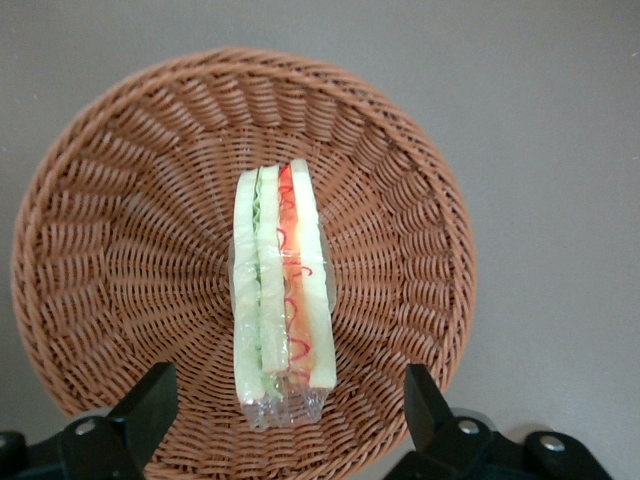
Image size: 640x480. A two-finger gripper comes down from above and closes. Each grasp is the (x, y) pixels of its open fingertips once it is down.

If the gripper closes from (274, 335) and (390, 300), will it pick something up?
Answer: No

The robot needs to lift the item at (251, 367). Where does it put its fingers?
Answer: [[225, 345], [343, 296]]

